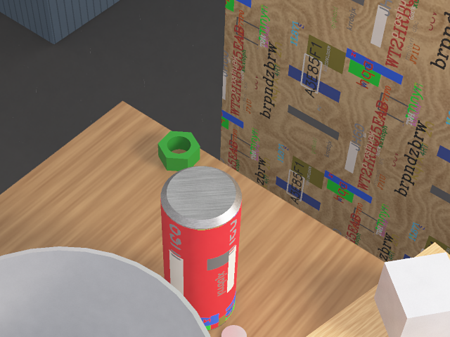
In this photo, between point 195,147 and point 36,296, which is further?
point 195,147

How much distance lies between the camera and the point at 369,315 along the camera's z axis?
0.63 meters

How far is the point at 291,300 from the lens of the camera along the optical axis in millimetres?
642

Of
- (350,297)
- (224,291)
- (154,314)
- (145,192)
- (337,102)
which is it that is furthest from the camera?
(337,102)

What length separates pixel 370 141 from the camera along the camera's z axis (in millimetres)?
852

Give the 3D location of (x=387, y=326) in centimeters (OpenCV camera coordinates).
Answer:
(12.2, 11.8, 62.1)

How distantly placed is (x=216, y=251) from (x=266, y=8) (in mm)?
364

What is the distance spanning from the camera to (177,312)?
51.9 cm

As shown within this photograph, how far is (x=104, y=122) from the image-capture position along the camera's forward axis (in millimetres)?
763

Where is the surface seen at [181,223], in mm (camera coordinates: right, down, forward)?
(-28, 35, 524)

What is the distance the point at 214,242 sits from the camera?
536 mm

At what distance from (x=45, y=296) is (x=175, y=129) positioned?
1045mm

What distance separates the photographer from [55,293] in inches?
22.01

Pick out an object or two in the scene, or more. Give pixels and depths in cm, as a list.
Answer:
- nut (178, 143): 73.8 cm

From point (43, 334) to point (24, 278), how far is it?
0.229 feet

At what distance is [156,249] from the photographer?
2.198ft

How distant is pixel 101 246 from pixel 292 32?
30.5 centimetres

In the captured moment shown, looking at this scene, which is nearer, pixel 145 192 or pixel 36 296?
pixel 36 296
